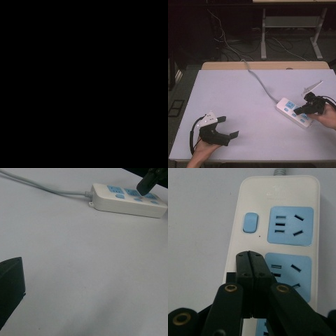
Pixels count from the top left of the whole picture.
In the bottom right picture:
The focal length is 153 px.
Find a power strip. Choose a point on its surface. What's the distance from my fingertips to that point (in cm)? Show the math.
Where the fingertips would meet: pixel (244, 260), depth ≈ 11.2 cm
Power strip: pixel (280, 238), depth ≈ 12.2 cm
Ahead = object depth - fingertip depth = 12.2 - 11.2 = 1.0 cm
Right of the fingertips ≈ 3.0 cm
Down from the fingertips ≈ -1.7 cm
Distance = √(ahead² + right² + down²) = √(1.0² + 3.0² + (-1.7)²) = 3.6 cm
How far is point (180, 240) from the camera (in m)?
0.18
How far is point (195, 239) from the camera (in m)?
0.17
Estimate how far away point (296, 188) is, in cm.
13.1
